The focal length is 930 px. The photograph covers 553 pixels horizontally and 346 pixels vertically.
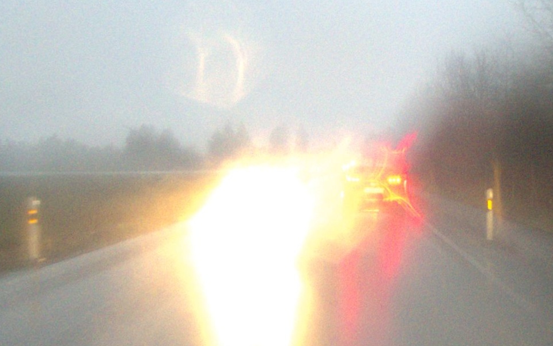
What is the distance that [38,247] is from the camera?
16955 mm

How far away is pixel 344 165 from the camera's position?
24.5m

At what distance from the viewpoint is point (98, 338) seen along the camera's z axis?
8.67 metres

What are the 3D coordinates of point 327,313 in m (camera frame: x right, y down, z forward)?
(0.53, 1.40, 9.73)

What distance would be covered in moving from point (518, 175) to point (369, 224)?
5.67 metres

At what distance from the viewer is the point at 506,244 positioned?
18843 mm

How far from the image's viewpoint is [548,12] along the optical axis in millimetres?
37183

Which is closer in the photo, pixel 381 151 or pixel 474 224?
pixel 474 224

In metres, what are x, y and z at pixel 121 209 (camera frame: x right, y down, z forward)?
(-4.59, 1.02, 28.35)

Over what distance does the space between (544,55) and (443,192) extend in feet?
38.5

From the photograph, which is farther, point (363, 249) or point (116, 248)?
point (363, 249)

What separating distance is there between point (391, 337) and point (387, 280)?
53.3 feet

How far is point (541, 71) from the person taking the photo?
32.5 m

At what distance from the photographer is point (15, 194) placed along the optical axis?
55.4ft

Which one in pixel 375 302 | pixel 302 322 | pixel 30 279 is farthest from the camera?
pixel 375 302

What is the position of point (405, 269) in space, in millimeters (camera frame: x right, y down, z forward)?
(3389, 2424, 24268)

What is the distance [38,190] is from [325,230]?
30.7 feet

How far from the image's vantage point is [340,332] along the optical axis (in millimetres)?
8477

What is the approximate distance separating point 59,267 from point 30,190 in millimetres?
1934

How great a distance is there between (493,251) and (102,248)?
8.12 m

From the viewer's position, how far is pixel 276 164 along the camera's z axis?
123 ft

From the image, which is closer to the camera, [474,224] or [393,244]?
[474,224]

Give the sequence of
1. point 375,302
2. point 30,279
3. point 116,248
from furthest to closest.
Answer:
point 375,302 > point 116,248 > point 30,279
